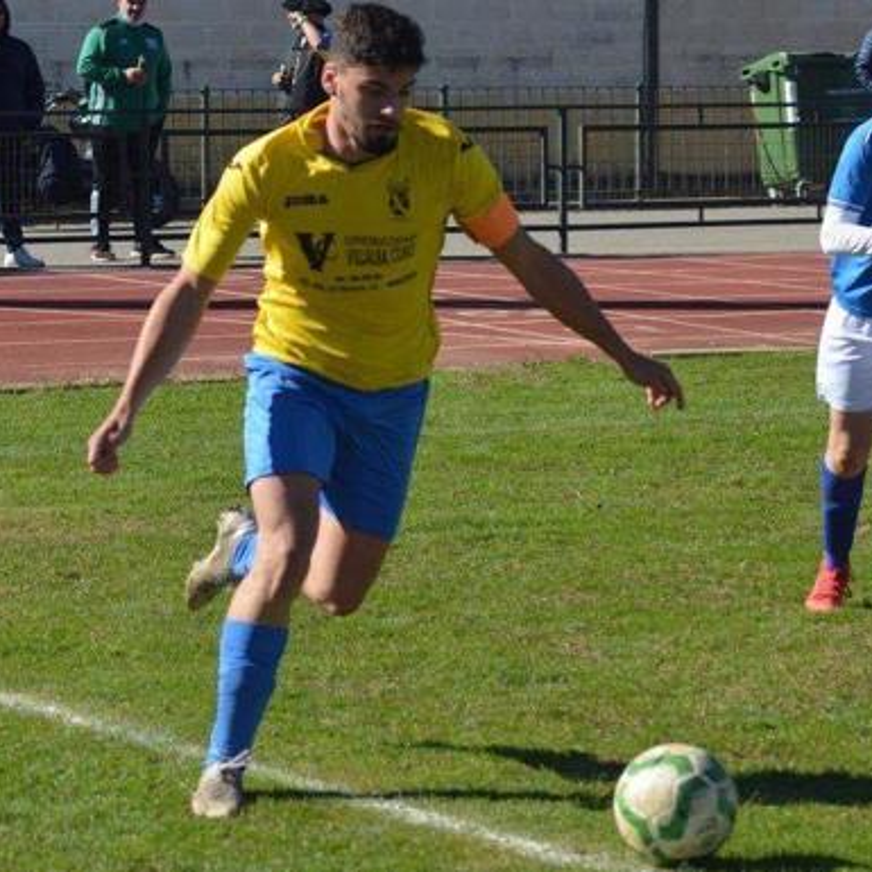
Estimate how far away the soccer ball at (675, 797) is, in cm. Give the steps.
Opposite edges: (611, 804), (739, 804)
True size ~ 28.0 cm
Apparent size = 739 - 611 = 128 px
Focal length ~ 2900 px
Depth = focal length * true size / apparent size = 2900 * 28.0 / 128 = 634.4 cm
